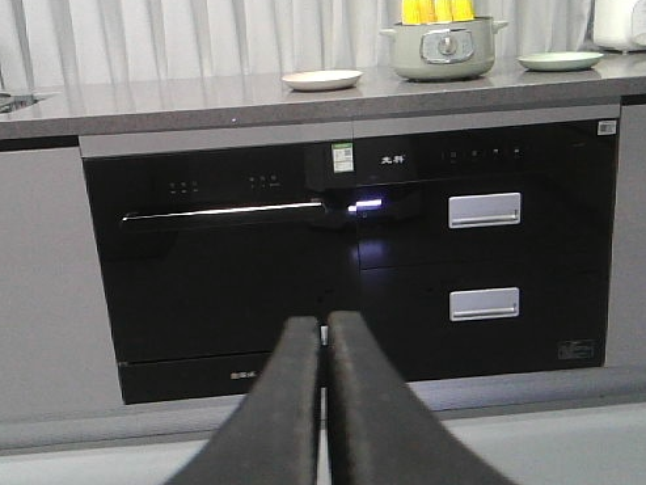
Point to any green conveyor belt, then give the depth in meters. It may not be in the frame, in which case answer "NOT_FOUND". NOT_FOUND
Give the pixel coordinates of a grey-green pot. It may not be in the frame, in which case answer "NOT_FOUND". (443, 51)
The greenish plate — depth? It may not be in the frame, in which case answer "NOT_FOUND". 1.49 m
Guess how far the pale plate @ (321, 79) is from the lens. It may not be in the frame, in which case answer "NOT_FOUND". 1.62 m
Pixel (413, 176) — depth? 1.44 m
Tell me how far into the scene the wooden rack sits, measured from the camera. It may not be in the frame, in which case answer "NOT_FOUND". NOT_FOUND
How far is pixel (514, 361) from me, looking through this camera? 1.63 m
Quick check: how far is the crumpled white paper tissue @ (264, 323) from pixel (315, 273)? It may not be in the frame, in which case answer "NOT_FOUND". NOT_FOUND
